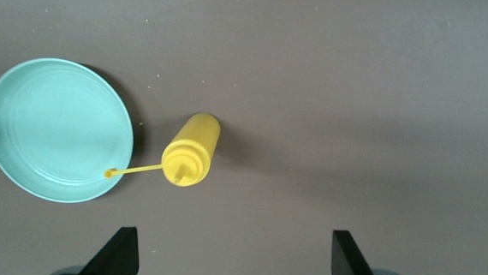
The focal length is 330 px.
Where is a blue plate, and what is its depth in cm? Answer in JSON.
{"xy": [58, 128], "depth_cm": 45.8}
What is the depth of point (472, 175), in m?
0.466
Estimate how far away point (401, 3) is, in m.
0.420
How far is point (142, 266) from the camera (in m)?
0.506
